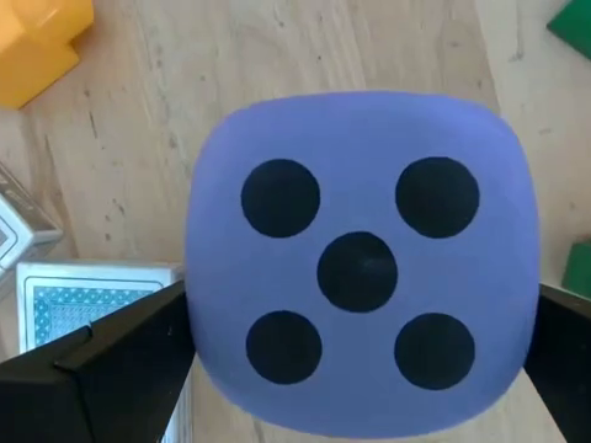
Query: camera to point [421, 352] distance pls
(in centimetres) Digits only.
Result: 8.2
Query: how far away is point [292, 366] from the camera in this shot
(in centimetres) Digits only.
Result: 8.5
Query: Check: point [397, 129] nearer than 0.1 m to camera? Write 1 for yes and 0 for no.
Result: 1
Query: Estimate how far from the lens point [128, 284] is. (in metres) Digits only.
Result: 0.157
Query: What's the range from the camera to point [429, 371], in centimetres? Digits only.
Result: 8.2
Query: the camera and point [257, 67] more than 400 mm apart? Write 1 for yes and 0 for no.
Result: 0
